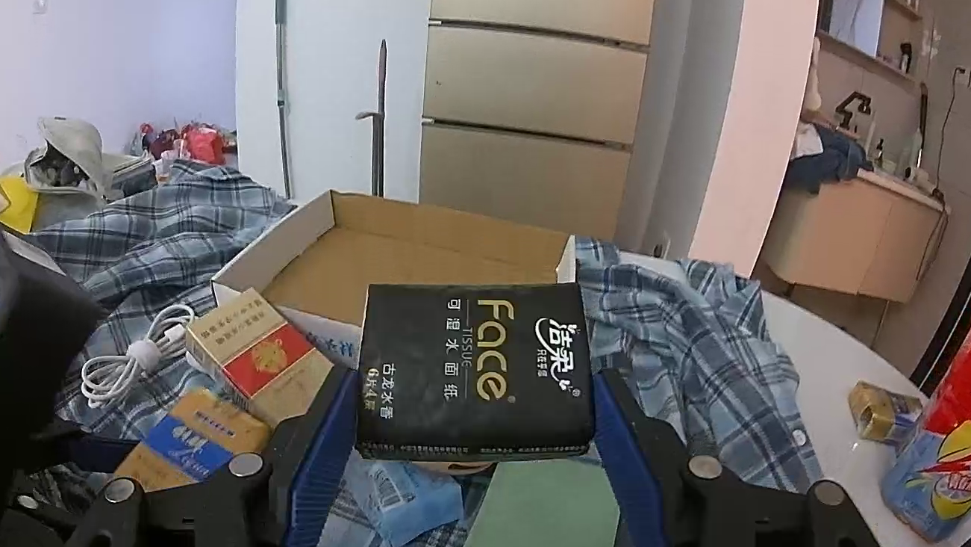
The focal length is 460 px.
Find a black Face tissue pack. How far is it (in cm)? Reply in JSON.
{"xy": [465, 373], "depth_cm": 11.4}
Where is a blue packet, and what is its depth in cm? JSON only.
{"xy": [403, 501], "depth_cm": 18.1}
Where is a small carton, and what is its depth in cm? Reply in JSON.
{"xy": [241, 343], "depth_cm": 23.4}
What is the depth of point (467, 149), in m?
1.112
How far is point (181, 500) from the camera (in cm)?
6.4
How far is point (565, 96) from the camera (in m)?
1.016
